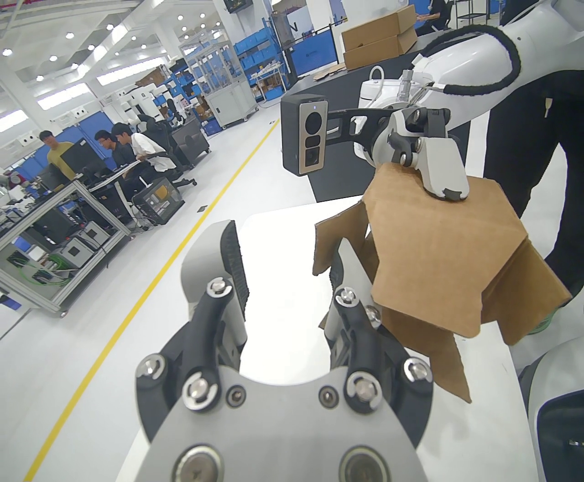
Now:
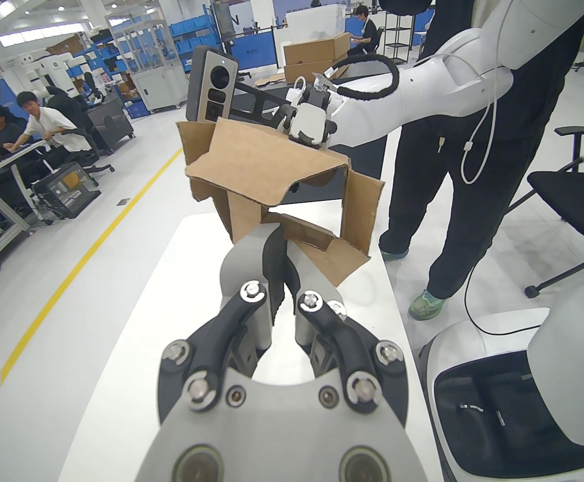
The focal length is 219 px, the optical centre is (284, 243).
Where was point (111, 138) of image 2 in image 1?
[192, 155]
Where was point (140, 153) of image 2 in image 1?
[215, 165]
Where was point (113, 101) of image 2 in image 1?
[192, 122]
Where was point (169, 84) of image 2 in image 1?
[236, 100]
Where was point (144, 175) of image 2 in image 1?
[218, 184]
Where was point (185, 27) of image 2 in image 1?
[248, 43]
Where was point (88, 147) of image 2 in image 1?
[173, 165]
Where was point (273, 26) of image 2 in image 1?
[332, 24]
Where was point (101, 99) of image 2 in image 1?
[182, 121]
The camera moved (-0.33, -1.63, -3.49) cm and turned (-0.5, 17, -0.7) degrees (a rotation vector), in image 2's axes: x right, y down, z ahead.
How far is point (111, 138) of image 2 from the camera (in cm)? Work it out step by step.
Match in image 1: (192, 155)
Lens distortion: too large to triangulate
Depth ≈ 329.0 cm
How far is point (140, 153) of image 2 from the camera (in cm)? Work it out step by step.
Match in image 1: (215, 165)
Lens distortion: small
Without the rotation = (215, 165) rotated by (0.5, -17, 0.7) degrees = (134, 149)
Shift in x = 134 - 140 = -6 px, too small to triangulate
Depth ≈ 318.7 cm
